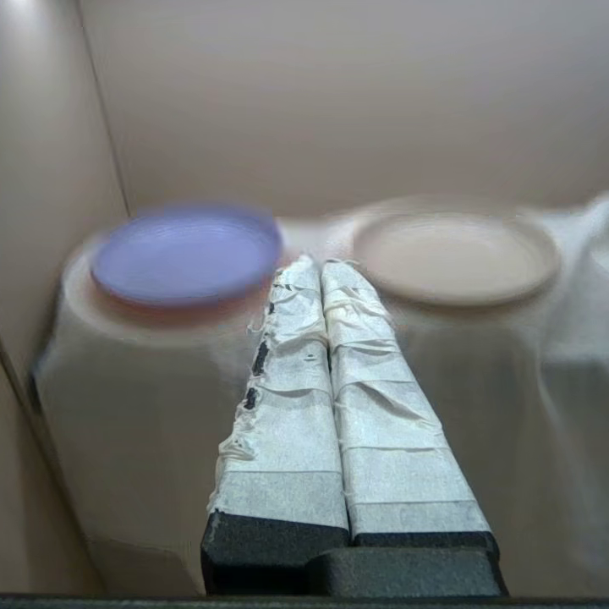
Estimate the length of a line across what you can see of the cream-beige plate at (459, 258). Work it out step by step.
Real size ≈ 19.2 cm
Opposite edges: (353, 253), (558, 264)
Apparent size = √((558 − 353)² + (264 − 253)²) = 205 px
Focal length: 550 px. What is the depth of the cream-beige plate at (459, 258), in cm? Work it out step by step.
Depth = focal length × real size ÷ apparent size = 550 × 19.2 ÷ 205 = 51.5 cm
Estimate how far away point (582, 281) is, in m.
0.510
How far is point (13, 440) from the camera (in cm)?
50.0
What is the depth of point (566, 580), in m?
0.513
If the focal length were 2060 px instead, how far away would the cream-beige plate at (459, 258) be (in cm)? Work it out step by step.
Depth = focal length × real size ÷ apparent size = 2060 × 19.2 ÷ 205 = 192.9 cm
